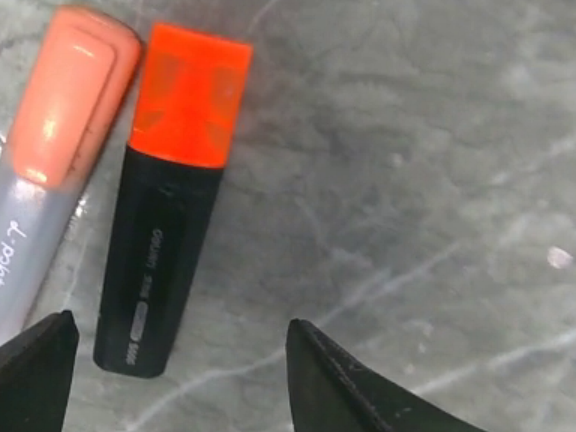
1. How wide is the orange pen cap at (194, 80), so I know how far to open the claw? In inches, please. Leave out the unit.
1.0
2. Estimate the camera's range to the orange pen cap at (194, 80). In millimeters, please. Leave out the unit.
146
